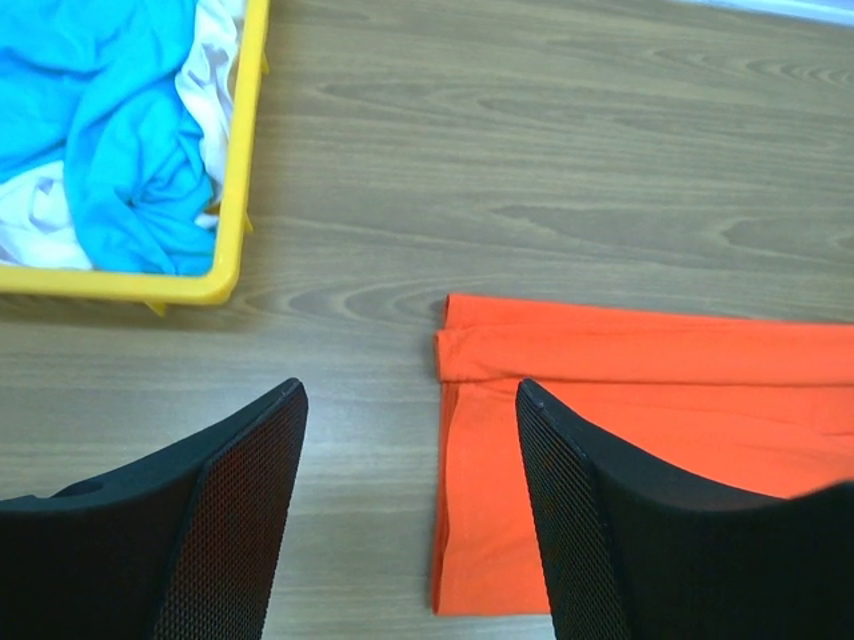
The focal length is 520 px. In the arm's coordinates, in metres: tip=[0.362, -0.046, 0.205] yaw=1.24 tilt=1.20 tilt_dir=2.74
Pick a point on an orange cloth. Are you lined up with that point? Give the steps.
Orange cloth: at (742, 403)
Spot straight below the gripper: (368, 449)
Gap right in the image: about 0.267 m
Gap up in the image: about 0.033 m
Image right, in the arm's axes = (cos(yaw), sin(yaw)) = (cos(1.24), sin(1.24)) = (0.325, 0.946)
Image up, in the arm's axes = (-sin(yaw), cos(yaw)) = (-0.946, 0.325)
Move = gap right * image right + gap up * image up = 0.267 * (0.325, 0.946) + 0.033 * (-0.946, 0.325) = (0.056, 0.263) m
Target = tip + move = (0.362, -0.046) + (0.056, 0.263) = (0.418, 0.217) m
Length of the move = sqrt(0.056^2 + 0.263^2) = 0.269 m
Lined up (within 0.02 m)? 0.269 >= 0.02, so no
